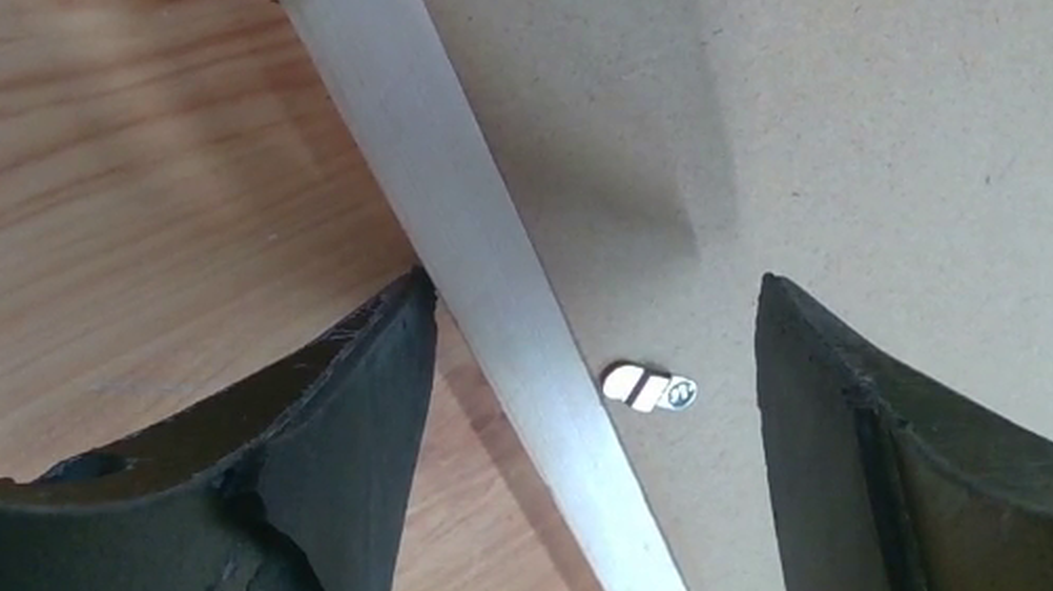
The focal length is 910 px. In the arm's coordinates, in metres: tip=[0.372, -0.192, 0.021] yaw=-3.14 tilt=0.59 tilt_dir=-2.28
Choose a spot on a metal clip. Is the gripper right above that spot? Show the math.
Metal clip: at (650, 390)
Where the gripper would land: (568, 264)
Error right in the image ≈ 0.018 m
Error up in the image ≈ -0.033 m
Image right, in the arm's axes = (cos(yaw), sin(yaw)) = (cos(-3.14), sin(-3.14)) = (-1.000, -0.002)
Image up, in the arm's axes = (-sin(yaw), cos(yaw)) = (0.002, -1.000)
Move = error right × image right + error up × image up = 0.018 × (-1.000, -0.002) + (-0.033) × (0.002, -1.000) = (-0.018, 0.033) m
Target = tip + move = (0.372, -0.192) + (-0.018, 0.033) = (0.354, -0.159) m
Length of the move = √((-0.018)² + 0.033²) = 0.038 m
Lined up (within 0.02 m)? 0.038 ≥ 0.02, so no
